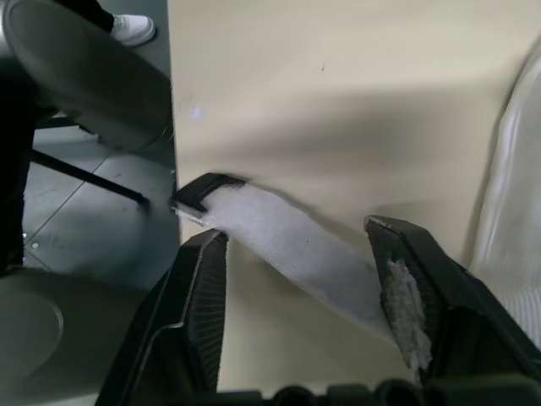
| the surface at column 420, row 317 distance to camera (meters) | 0.07 |
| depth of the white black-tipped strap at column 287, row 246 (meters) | 0.10 |
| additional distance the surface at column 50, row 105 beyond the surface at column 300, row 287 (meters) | 0.19 |
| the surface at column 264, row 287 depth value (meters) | 0.10 |
